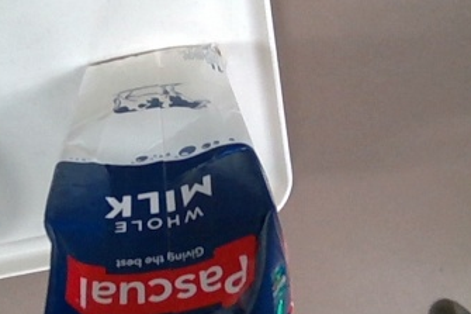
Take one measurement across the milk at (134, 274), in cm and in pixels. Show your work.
True size ≈ 6.2 cm
Edge pixels: (50, 271), (289, 280)
Apparent size = √((289 − 50)² + (280 − 271)²) = 239 px
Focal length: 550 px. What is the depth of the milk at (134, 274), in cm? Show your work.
Distance = focal length × true size / apparent size = 550 × 6.2 / 239 = 14.3 cm
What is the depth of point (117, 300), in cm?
13.2
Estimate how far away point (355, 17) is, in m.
0.285
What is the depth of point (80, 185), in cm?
16.3
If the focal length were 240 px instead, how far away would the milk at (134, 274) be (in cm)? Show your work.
Distance = focal length × true size / apparent size = 240 × 6.2 / 239 = 6.2 cm
